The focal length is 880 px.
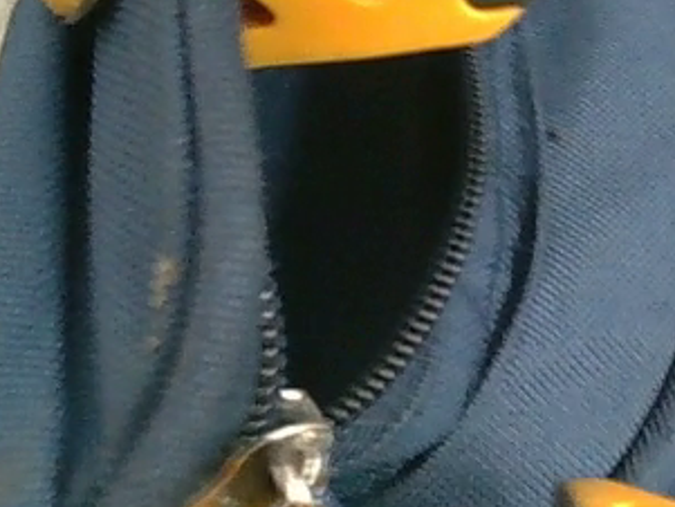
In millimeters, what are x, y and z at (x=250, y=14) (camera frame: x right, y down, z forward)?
(-8, -22, 82)

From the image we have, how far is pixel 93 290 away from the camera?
0.246 feet

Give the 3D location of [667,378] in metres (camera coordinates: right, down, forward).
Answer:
(0.047, 0.018, 0.121)

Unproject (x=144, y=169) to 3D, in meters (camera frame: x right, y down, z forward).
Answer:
(-0.016, -0.007, 0.073)

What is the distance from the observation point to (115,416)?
71 millimetres

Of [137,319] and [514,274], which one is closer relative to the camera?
[137,319]

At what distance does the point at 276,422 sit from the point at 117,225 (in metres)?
0.021

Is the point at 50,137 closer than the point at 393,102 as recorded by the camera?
Yes

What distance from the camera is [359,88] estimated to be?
116 mm

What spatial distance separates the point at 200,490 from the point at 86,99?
1.42 inches

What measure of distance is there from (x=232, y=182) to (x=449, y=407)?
0.144 ft

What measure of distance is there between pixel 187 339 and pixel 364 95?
0.184 ft

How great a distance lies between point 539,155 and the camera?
4.55 inches

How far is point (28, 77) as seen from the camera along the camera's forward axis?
0.268 feet

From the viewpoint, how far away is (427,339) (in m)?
0.098

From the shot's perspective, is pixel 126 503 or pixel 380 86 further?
pixel 380 86

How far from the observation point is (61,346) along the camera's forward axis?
0.245 feet

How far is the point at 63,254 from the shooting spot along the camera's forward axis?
77 millimetres

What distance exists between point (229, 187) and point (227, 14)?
15 mm

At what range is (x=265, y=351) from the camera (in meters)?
0.074
